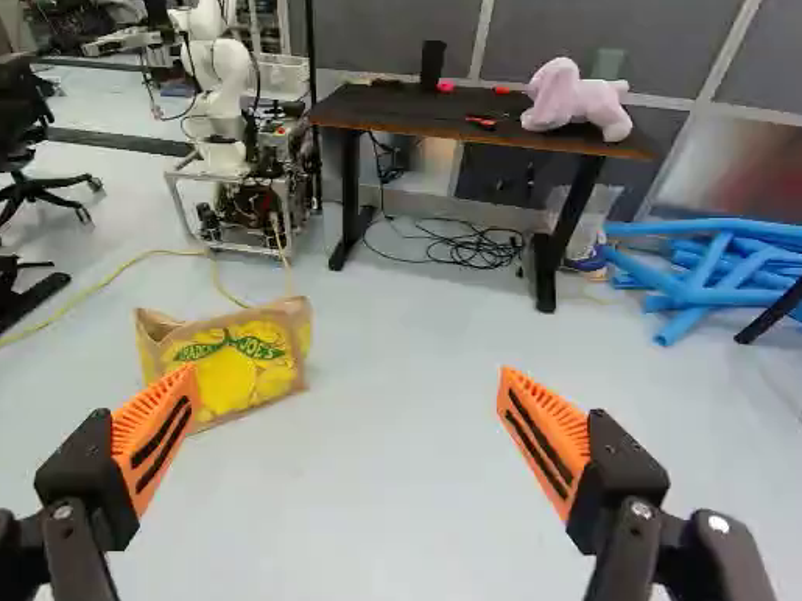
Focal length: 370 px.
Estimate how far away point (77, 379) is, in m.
1.193
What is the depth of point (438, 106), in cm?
131.5
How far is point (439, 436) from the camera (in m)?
1.058
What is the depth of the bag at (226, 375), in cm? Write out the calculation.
True span ~ 29.4 cm
Opposite edges: (222, 316), (230, 417)
Span in the image = sqrt((230 - 222)**2 + (417 - 316)**2) = 101 px
Depth = focal length * true span / span in the image = 370 * 29.4 / 101 = 107.7 cm
